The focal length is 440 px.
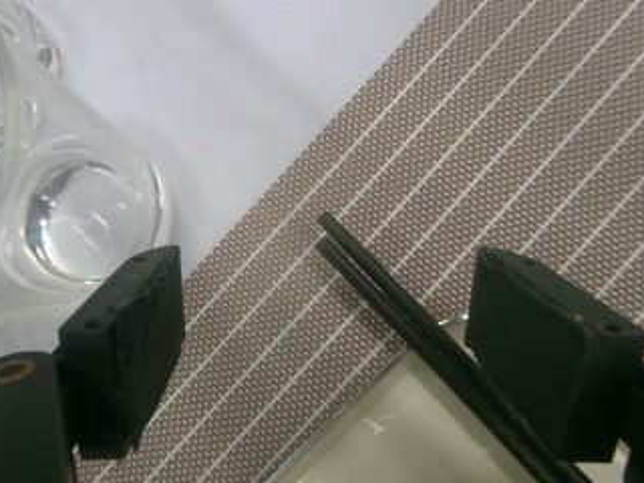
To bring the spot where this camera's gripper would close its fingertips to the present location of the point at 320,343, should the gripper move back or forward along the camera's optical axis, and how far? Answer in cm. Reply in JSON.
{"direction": "forward", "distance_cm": 3.2}

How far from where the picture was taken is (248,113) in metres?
0.156

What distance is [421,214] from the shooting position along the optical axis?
14.8cm

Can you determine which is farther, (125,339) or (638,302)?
(638,302)

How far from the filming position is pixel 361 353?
0.472 feet

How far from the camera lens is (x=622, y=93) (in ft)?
0.491

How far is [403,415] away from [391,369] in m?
0.015

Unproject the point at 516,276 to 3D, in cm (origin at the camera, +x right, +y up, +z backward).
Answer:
(3.6, -0.7, -8.5)

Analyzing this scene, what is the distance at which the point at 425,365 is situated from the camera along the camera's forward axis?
0.141 meters

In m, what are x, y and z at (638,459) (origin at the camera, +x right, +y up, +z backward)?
(0.045, -0.031, -0.067)

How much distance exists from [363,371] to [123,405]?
9.1cm

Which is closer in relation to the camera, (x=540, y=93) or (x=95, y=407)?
(x=95, y=407)

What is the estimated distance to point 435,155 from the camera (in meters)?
0.151

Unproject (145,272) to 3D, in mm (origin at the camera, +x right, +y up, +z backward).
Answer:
(-34, -6, -81)

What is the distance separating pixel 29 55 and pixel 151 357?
0.151 meters

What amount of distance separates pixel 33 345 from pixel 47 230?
4.2 cm

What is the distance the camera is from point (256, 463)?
0.464ft

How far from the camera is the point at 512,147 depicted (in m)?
0.149

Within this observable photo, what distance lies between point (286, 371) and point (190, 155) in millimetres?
83

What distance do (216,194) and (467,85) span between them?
94 millimetres

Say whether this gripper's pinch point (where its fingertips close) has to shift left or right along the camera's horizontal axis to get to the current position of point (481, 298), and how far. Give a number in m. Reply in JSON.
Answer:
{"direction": "right", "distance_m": 0.034}

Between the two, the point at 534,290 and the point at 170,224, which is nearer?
the point at 534,290

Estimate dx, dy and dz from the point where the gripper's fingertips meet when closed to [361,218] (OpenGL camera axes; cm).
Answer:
(1.4, 1.4, -3.7)

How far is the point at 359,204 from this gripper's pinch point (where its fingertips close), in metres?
0.044

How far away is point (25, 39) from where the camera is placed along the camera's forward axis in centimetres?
16.2
